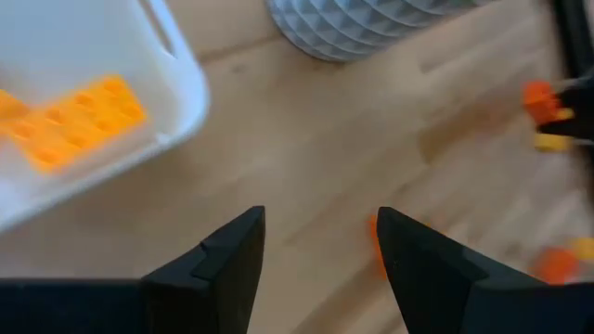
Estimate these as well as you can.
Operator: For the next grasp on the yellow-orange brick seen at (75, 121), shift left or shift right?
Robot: Left, that's it.
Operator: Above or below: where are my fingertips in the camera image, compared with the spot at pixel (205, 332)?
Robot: The fingertips appear above the spot at pixel (205, 332) in the camera image.
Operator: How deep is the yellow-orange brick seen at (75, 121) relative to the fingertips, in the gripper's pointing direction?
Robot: It's 0.070 m.
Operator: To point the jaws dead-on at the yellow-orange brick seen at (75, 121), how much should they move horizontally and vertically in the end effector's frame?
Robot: It's 0.136 m left and 0.024 m up in the gripper's frame.
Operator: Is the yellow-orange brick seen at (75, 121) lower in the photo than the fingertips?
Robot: No.
